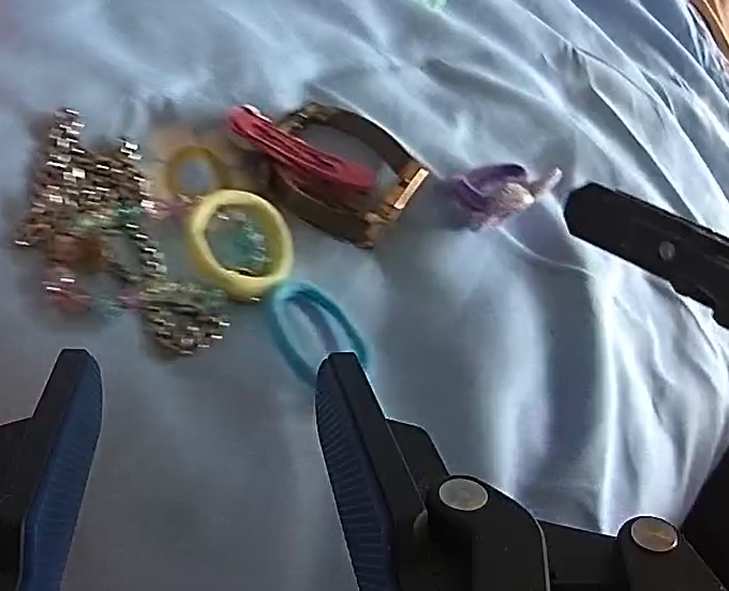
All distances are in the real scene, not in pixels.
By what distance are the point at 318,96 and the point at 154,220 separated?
0.102 m

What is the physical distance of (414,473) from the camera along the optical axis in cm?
9.2

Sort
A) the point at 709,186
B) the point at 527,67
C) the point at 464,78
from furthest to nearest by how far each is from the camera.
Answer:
the point at 709,186 > the point at 527,67 > the point at 464,78

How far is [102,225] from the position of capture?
19.2 centimetres

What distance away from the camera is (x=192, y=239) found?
0.640 feet

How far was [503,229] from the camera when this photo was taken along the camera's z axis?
0.915 feet

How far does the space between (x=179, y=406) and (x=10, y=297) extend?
0.186 ft

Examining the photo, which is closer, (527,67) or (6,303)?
(6,303)

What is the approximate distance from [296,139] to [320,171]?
1.8cm

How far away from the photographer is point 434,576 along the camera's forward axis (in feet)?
0.251

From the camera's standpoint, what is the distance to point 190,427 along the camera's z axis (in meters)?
0.173

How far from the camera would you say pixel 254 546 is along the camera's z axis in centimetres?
16.3

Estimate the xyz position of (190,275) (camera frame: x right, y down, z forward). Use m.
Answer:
(-0.053, -0.006, 0.198)

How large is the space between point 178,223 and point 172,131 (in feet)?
0.135

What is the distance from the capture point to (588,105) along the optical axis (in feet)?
1.256

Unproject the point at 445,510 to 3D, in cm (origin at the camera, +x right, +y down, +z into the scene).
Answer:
(1.1, 2.8, 8.2)

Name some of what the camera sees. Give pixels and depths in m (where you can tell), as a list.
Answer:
- blue hair tie [329,330]
- gold watch [362,184]: 0.235 m
- yellow ring [239,245]
- silver chain [89,216]
- red clip [287,154]: 0.232 m
- purple bow [496,190]: 0.269 m

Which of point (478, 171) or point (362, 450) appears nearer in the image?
point (362, 450)
